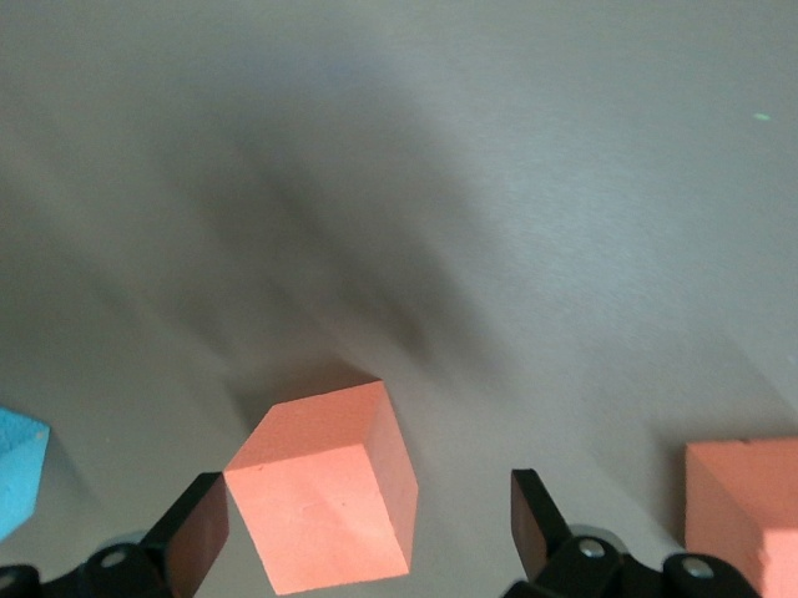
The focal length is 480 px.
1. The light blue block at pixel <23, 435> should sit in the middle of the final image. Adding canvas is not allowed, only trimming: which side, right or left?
right
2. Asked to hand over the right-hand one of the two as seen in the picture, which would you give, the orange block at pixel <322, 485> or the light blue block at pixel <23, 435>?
the orange block
